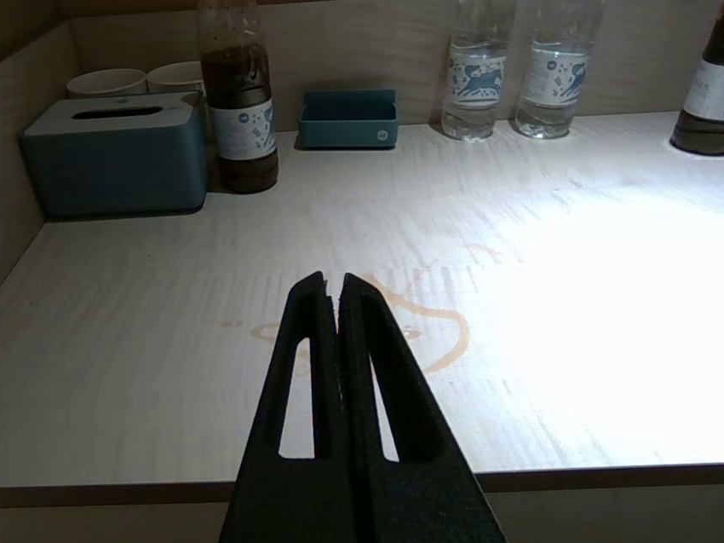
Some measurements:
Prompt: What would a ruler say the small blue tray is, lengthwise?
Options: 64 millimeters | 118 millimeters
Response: 118 millimeters

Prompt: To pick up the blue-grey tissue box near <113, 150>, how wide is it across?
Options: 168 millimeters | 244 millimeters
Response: 168 millimeters

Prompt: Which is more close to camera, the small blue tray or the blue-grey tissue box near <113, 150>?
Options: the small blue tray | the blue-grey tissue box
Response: the blue-grey tissue box

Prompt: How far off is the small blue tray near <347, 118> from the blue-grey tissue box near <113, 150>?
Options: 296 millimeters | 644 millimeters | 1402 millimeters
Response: 296 millimeters

